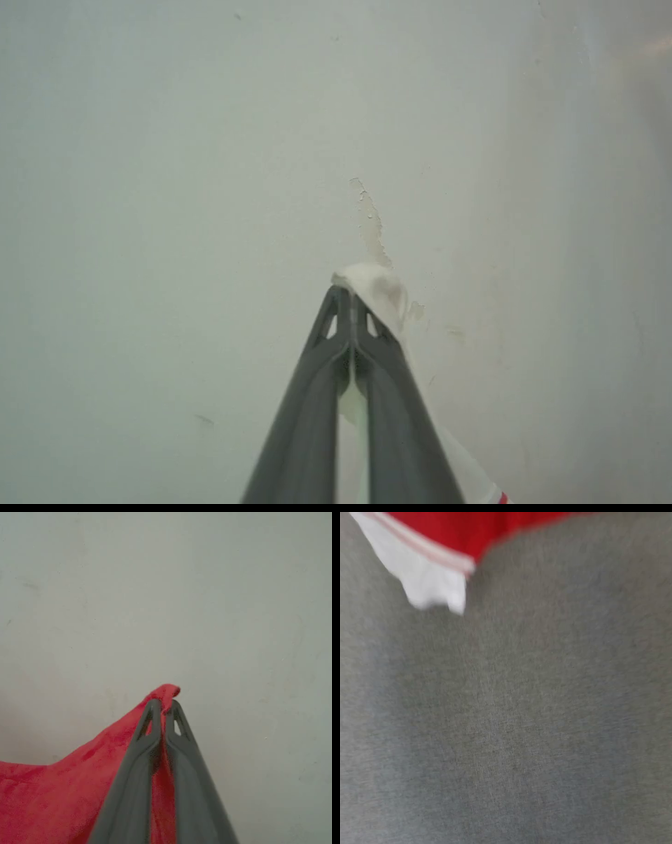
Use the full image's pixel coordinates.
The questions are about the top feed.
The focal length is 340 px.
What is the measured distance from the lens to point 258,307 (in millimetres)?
323

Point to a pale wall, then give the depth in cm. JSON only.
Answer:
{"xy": [126, 175], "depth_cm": 31.0}

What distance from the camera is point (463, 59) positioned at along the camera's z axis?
1.344ft

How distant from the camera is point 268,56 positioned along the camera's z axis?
349 mm

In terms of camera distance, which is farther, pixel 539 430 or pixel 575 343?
pixel 575 343

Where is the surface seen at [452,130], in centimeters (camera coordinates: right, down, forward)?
(13.9, -14.6, 39.8)

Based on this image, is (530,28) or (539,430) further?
(530,28)

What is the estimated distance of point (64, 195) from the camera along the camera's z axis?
29.8 centimetres

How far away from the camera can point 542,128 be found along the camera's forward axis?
42.8cm

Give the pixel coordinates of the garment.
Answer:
(377, 287)

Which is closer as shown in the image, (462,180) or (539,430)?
(539,430)

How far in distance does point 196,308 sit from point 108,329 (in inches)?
2.68

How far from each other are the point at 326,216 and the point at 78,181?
0.216 m

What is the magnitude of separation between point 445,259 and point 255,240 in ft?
0.667

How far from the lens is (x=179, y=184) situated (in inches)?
12.61

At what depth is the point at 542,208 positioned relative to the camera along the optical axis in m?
0.417

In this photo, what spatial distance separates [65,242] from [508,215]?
0.449m

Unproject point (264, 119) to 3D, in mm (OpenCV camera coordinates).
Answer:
(-72, -130, 342)

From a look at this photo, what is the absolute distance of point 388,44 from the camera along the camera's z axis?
0.387 m
